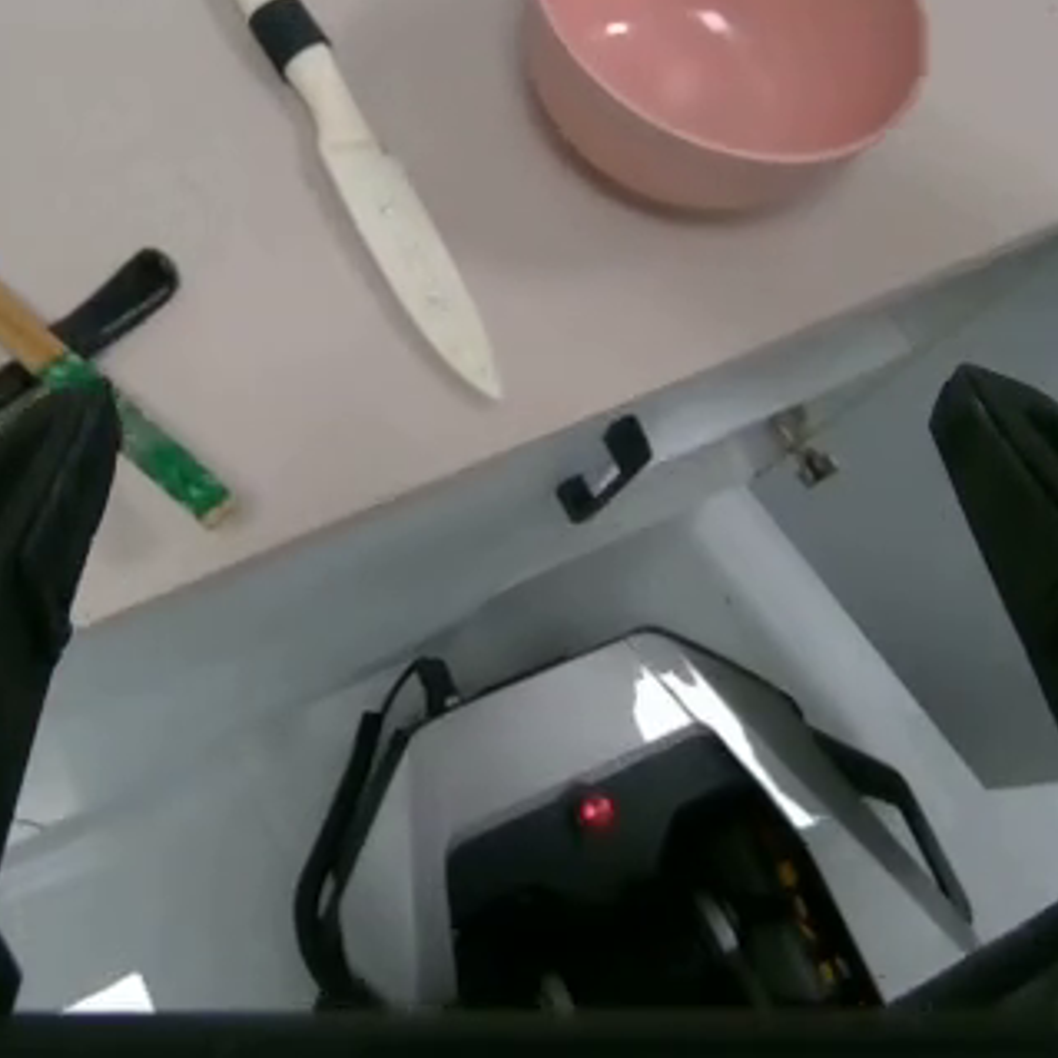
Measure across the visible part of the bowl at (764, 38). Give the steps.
Actual span ≈ 13.9 cm
Edges: (529, 38), (926, 38)
Span in the image = 926 - 529 = 397 px
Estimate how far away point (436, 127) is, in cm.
42.6
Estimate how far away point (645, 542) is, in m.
1.221
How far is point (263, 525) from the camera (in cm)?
35.3
